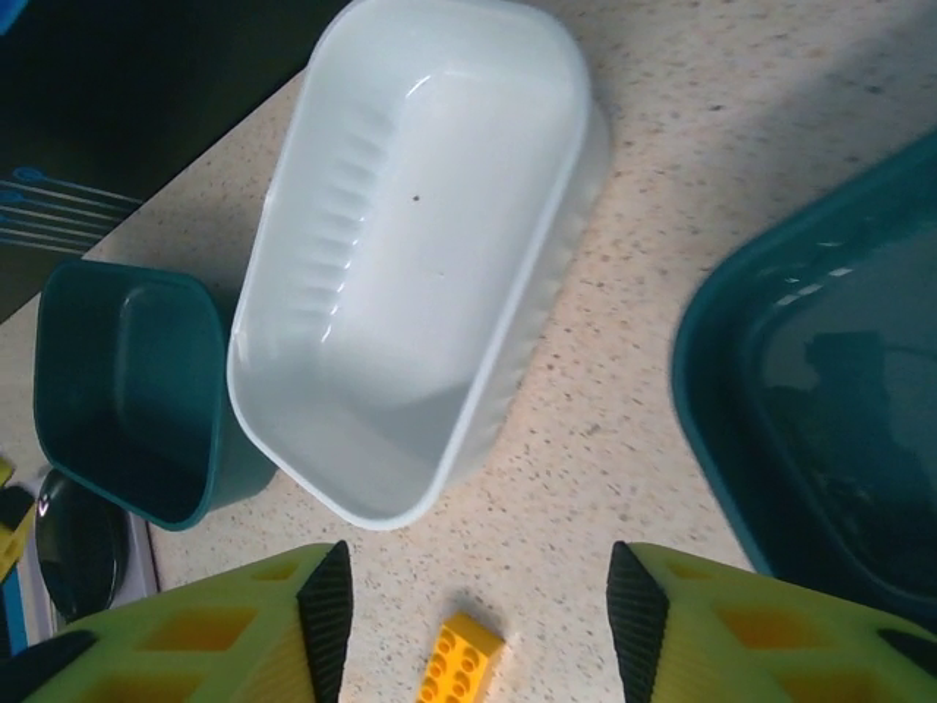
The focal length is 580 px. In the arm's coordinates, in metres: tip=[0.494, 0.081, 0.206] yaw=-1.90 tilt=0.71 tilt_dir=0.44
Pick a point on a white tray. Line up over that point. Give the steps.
White tray: at (444, 164)
Spot straight below the gripper: (699, 442)
Gap right in the image: about -0.132 m
Gap up in the image: about 0.150 m
Image right, in the arm's axes = (cos(yaw), sin(yaw)) = (cos(-1.90), sin(-1.90)) = (-0.323, -0.946)
Image up, in the arm's axes = (-sin(yaw), cos(yaw)) = (0.946, -0.323)
Move = gap right * image right + gap up * image up = -0.132 * (-0.323, -0.946) + 0.150 * (0.946, -0.323) = (0.185, 0.076) m
Target = tip + move = (0.494, 0.081) + (0.185, 0.076) = (0.679, 0.157) m
Length of the move = sqrt(0.185^2 + 0.076^2) = 0.200 m
Lined up before moving (within 0.02 m)? 0.200 >= 0.02, so no
